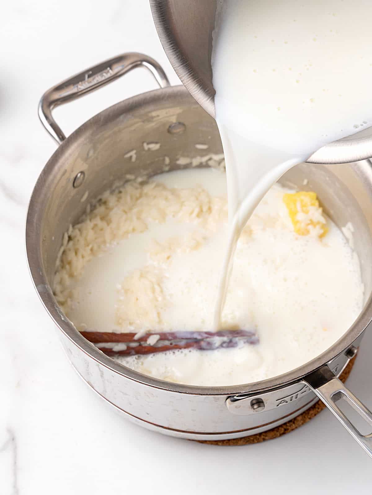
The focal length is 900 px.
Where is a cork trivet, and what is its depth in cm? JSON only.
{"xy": [284, 426], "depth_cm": 61.6}
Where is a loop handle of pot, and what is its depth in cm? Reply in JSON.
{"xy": [93, 84], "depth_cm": 63.0}
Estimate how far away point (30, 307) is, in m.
0.673
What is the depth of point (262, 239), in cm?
69.8
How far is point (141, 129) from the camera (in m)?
0.678
